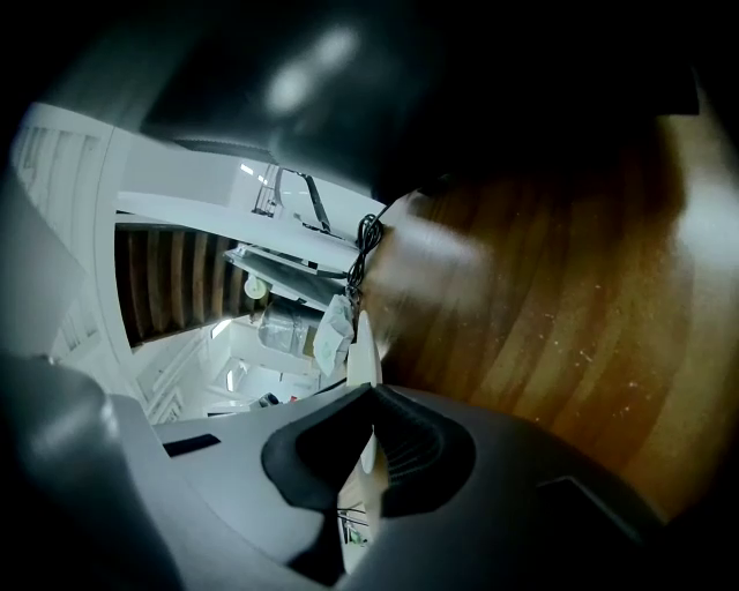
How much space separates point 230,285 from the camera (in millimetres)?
2659

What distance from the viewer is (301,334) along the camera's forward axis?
234.1cm

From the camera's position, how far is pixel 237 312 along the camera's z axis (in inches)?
111.96

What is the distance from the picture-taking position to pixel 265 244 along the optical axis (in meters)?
0.998

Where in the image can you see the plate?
[364, 358]

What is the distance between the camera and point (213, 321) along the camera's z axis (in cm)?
244.2

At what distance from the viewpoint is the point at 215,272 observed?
89.98 inches
